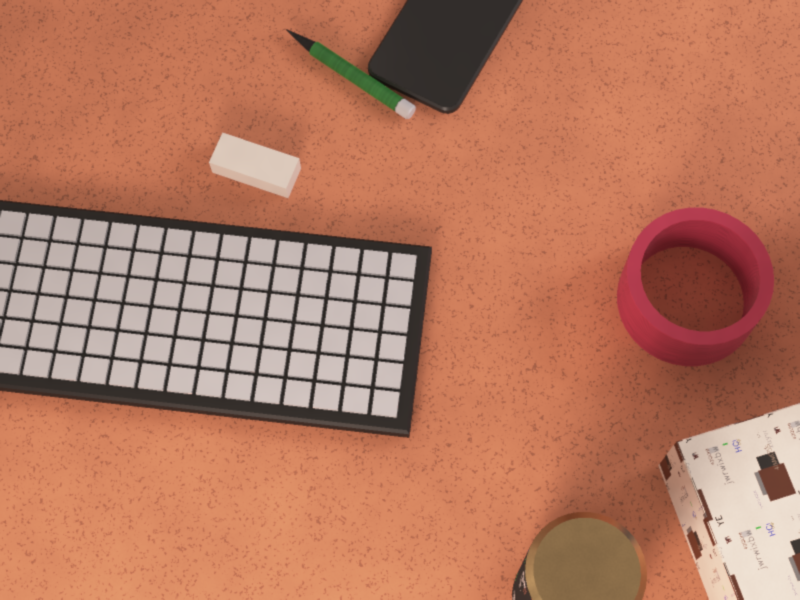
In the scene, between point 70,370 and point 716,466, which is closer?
point 716,466

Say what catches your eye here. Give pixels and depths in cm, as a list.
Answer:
- keyboard [211, 318]: 90.8 cm
- block [255, 165]: 94.4 cm

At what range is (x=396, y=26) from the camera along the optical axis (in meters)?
0.988

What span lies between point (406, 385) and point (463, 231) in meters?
0.120

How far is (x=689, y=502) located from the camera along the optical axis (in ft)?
2.750

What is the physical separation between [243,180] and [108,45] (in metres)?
0.149

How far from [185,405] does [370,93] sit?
0.841 ft

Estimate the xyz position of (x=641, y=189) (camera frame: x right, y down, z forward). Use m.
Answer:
(0.166, -0.076, 0.953)

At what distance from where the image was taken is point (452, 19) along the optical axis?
99.0cm

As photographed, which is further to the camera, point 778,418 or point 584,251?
point 584,251

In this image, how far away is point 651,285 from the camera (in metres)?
0.930

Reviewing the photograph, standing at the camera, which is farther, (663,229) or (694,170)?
(694,170)

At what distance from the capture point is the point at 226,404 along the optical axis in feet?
2.925

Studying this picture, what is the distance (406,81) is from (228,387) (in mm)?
253

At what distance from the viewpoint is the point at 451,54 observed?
38.59 inches

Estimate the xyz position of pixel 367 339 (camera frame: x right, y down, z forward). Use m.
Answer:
(-0.021, 0.026, 0.902)

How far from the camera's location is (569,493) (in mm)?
884

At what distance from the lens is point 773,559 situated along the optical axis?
80.3cm
